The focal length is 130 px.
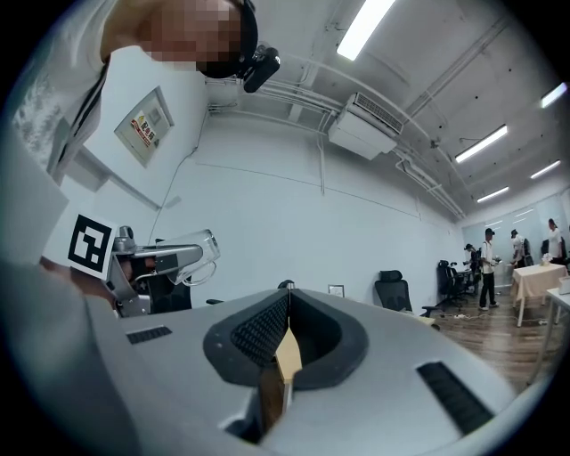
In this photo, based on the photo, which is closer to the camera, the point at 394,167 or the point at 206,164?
the point at 206,164

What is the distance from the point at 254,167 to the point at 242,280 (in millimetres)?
1323

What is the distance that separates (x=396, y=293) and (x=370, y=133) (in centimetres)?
221.7

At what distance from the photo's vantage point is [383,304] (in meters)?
1.323

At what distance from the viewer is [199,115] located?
4.248 ft

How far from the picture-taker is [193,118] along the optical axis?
120.4cm

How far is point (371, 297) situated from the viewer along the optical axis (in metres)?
1.575

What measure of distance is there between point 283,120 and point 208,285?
7.775ft

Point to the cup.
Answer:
(209,245)

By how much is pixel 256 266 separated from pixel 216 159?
1398mm

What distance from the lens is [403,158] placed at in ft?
5.460

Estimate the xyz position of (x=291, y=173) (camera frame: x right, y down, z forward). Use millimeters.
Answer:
(61, -691, 1698)

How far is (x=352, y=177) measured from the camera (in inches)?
76.79

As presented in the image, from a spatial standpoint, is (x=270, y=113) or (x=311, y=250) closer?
(x=311, y=250)

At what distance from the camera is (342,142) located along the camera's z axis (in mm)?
1764

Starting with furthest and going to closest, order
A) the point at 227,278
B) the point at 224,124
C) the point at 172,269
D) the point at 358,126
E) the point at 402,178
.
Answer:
the point at 402,178
the point at 224,124
the point at 358,126
the point at 227,278
the point at 172,269

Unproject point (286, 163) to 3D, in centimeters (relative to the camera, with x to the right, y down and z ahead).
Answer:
(-1.0, -84.1, 171.6)

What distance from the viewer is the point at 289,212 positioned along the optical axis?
156.8 centimetres
